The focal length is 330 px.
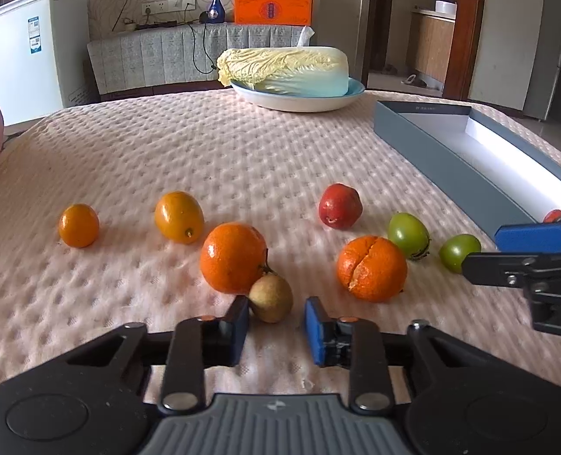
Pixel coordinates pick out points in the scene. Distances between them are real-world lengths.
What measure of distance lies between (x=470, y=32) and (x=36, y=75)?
3.005m

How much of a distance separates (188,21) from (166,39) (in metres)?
0.435

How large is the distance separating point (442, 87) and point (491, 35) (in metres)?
0.795

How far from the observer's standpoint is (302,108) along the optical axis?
1.359ft

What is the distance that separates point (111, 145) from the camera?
0.341m

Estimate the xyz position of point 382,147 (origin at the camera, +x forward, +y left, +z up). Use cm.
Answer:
(35.5, -11.8, 9.2)

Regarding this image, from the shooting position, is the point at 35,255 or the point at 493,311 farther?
the point at 35,255

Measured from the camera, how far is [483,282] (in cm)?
15.7

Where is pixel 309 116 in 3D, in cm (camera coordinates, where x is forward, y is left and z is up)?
(42.3, -4.0, 15.0)

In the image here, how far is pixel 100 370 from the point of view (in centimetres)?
6.4

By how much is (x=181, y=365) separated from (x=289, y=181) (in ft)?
0.742

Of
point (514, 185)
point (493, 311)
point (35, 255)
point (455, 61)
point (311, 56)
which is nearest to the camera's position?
point (493, 311)

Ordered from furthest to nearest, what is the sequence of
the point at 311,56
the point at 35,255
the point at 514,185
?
the point at 311,56 > the point at 514,185 > the point at 35,255

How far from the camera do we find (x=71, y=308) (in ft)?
0.536

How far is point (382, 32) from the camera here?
2.959 meters

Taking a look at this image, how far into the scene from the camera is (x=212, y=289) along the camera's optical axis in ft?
0.609

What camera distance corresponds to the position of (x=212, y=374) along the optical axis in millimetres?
143

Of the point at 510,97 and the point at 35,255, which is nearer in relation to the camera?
the point at 35,255

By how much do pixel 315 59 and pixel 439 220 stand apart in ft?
0.992

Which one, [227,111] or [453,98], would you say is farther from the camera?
[453,98]

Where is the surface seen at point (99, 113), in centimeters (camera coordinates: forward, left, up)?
(43.2, 28.2, 17.9)

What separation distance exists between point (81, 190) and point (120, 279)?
5.26 inches

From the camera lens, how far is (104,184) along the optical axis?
0.900 feet
